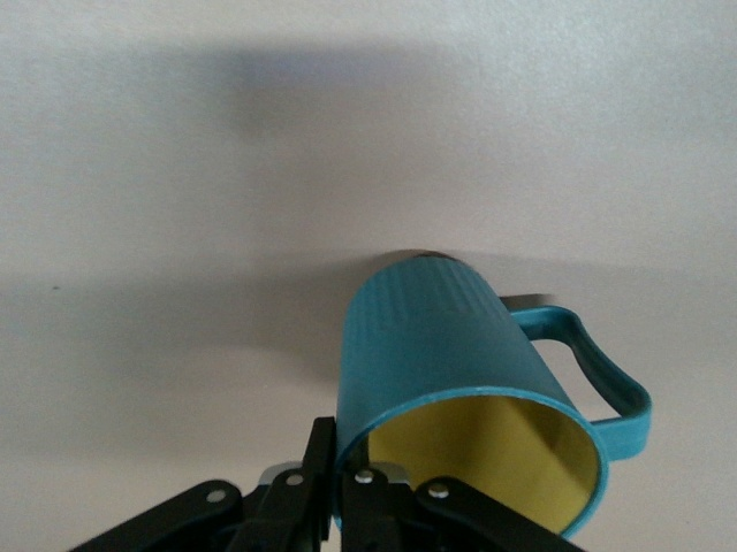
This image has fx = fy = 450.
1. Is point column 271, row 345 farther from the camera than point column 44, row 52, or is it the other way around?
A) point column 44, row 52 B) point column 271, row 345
B) point column 271, row 345
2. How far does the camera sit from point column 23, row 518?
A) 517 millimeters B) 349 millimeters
B) 349 millimeters
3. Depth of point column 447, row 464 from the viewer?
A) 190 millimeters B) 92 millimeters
A) 190 millimeters
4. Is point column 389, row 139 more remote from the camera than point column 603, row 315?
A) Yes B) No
B) No
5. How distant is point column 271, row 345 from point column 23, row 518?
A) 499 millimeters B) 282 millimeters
B) 282 millimeters
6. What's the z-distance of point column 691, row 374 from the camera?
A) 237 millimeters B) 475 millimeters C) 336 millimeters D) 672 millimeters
A) 237 millimeters
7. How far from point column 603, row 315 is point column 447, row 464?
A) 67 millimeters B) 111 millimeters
B) 111 millimeters
